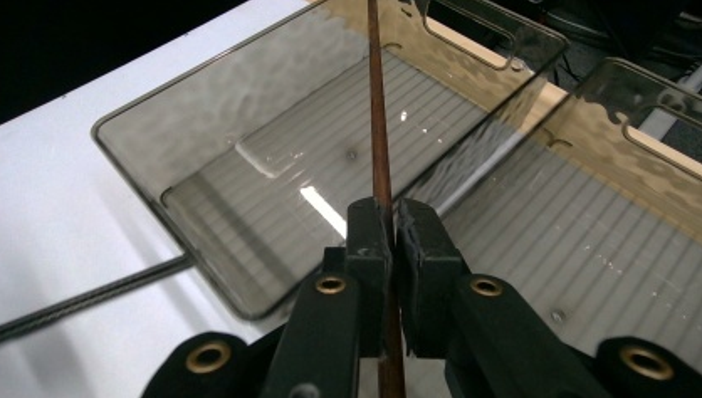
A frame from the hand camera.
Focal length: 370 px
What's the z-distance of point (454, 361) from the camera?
2.8 inches
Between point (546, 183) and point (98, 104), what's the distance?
14.8 inches
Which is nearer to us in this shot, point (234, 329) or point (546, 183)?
point (234, 329)
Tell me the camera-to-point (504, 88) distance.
11.4 inches
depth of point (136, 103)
8.4 inches
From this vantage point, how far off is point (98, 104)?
12.5 inches
